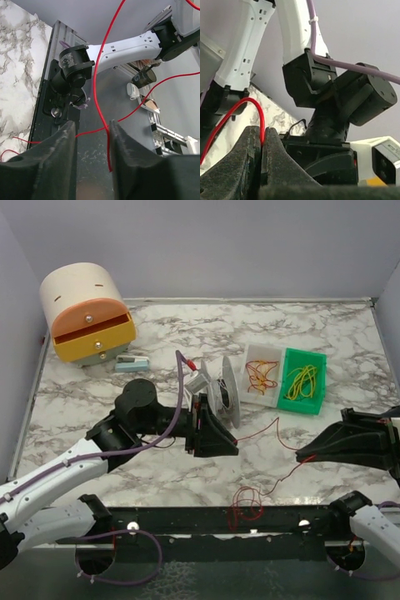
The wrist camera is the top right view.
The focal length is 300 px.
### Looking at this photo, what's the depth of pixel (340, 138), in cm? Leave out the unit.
39.2

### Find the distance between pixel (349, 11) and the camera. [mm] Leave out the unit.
791

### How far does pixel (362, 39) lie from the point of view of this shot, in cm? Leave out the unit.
82.8

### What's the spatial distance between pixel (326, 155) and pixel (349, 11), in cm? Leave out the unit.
55.5

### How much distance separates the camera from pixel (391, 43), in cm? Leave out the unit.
81.7

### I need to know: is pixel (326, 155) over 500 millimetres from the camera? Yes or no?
no

